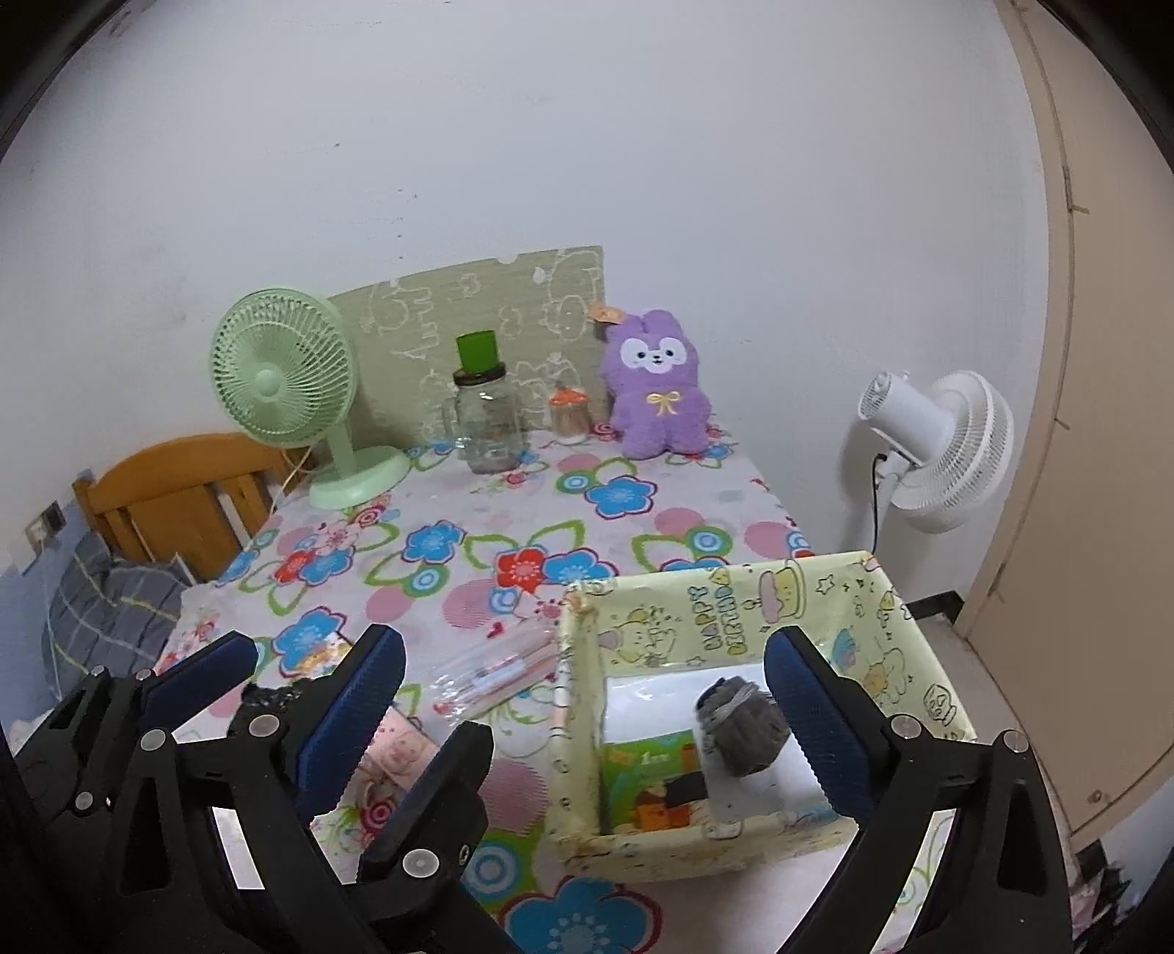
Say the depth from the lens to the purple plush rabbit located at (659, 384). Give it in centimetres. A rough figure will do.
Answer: 57 centimetres.
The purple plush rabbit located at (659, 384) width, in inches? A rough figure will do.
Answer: 5 inches.
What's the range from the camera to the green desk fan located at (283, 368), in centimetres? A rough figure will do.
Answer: 43 centimetres.
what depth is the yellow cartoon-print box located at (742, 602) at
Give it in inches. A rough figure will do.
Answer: 10 inches.
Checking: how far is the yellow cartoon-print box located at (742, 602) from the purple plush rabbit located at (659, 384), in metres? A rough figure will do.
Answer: 0.38 metres.
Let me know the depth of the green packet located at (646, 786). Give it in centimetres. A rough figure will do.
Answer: 20 centimetres.
